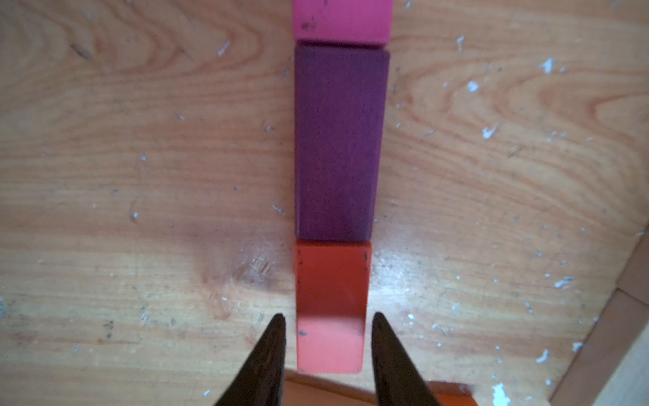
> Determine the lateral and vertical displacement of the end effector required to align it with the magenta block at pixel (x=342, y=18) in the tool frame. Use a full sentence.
The sideways and vertical offset from the gripper's axis to the magenta block at pixel (x=342, y=18) is 0.4 cm to the right and 10.1 cm up.
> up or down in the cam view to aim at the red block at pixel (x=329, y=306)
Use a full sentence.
In the gripper's camera frame, the direction toward the red block at pixel (x=329, y=306) is up.
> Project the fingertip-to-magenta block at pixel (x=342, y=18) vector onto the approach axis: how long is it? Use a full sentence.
Projected onto the approach axis, the distance from the fingertips to the magenta block at pixel (x=342, y=18) comes to 1.8 cm.
